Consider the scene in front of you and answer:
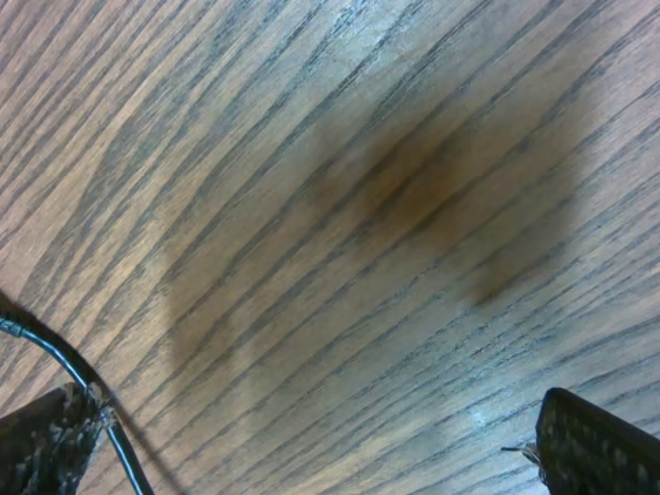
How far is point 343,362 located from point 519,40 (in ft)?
0.32

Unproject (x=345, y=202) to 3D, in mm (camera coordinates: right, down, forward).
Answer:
(4, -12, 121)

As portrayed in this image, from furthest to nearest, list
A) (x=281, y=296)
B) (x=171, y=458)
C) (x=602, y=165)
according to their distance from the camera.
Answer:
(x=171, y=458), (x=281, y=296), (x=602, y=165)

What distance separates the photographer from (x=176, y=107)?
0.397 ft

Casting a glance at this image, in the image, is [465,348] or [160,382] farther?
[160,382]

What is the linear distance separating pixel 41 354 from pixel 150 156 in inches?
3.29

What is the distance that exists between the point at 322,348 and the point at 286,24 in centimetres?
9.0

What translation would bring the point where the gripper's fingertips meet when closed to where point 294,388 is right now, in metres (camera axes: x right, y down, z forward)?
(-0.009, 0.010, 0.044)

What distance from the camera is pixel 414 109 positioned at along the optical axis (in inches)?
4.40

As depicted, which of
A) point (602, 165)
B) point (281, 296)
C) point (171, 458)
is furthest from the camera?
point (171, 458)

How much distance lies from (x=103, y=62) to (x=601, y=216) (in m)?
0.14

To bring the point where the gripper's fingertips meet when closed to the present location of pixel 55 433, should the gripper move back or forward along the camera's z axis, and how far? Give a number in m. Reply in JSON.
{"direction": "back", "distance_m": 0.017}

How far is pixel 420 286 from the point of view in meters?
0.12

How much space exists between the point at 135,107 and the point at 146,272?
1.92 inches

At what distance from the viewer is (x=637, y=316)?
0.383 feet

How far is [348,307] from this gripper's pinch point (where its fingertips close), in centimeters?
3.9

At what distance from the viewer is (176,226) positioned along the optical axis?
0.13 m

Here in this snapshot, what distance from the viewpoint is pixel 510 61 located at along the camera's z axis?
0.10 metres

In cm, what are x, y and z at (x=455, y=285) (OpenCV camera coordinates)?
(3.4, 1.0, 12.2)

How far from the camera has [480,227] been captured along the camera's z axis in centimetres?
11.7

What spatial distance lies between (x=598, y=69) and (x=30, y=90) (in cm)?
15.1

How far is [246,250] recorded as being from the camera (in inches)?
5.08

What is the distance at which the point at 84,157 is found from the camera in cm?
12.9

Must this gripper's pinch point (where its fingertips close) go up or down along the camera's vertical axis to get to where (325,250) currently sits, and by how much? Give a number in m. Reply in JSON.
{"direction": "up", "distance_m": 0.033}

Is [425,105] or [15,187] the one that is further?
[15,187]

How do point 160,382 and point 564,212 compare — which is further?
point 160,382

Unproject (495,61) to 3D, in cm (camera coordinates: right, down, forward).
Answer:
(3.9, -4.4, 10.6)
